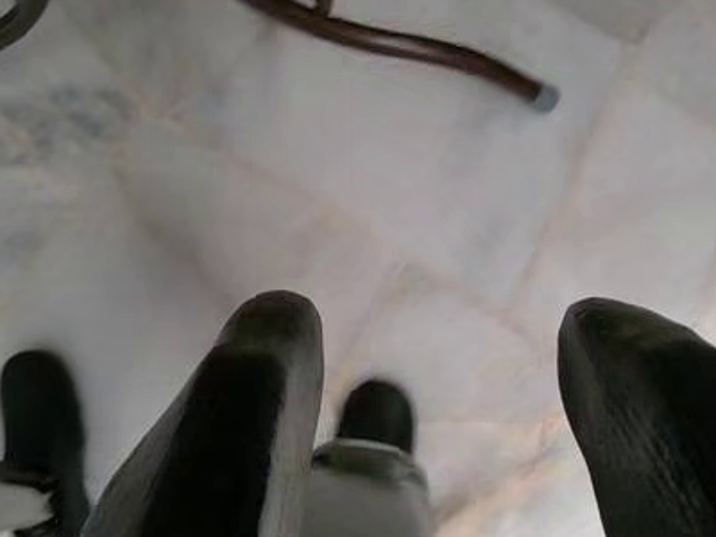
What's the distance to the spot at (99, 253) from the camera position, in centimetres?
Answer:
71.0 cm
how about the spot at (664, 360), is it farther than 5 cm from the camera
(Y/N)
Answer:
Y
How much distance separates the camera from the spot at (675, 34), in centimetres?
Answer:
69.9 cm
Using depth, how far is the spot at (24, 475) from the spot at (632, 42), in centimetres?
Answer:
68.8 cm
